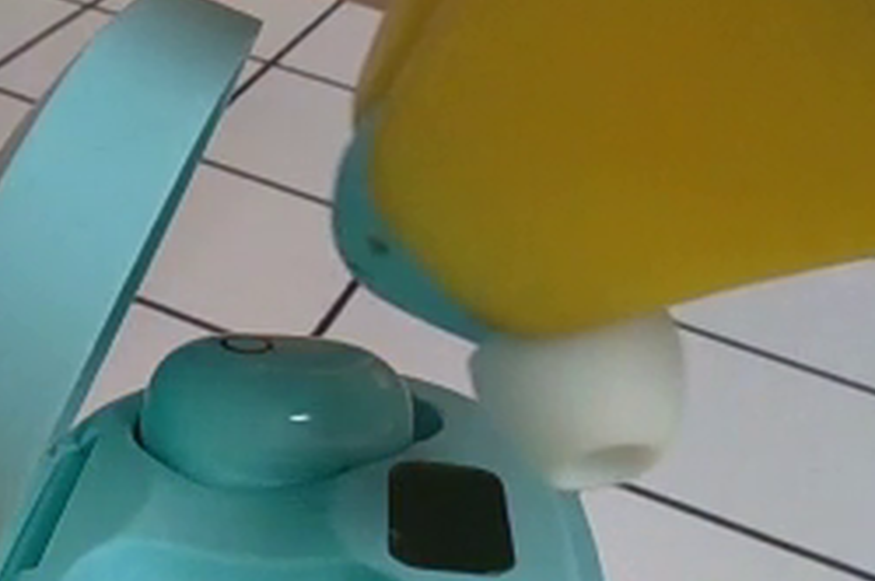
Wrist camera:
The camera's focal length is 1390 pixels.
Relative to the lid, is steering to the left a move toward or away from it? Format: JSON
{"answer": "toward"}

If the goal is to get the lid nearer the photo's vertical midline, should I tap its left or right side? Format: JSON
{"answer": "left"}

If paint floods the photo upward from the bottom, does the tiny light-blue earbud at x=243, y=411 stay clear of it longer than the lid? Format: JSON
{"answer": "no"}

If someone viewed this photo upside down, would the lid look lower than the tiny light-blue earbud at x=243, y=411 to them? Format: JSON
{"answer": "yes"}

